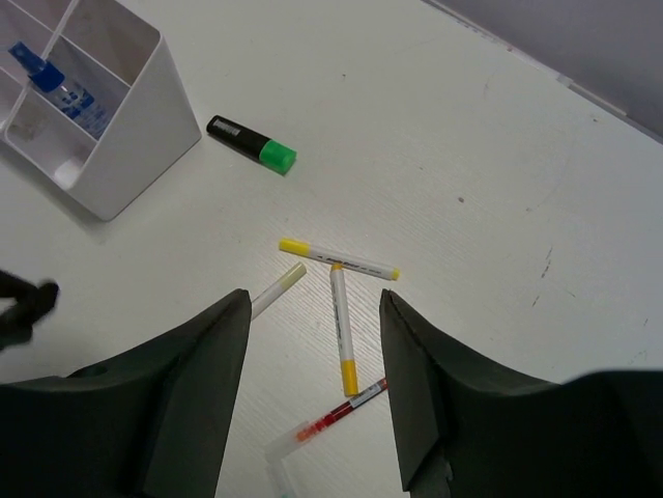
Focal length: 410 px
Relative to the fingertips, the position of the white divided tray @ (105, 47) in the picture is higher.
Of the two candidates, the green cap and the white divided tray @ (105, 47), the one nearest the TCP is the green cap.
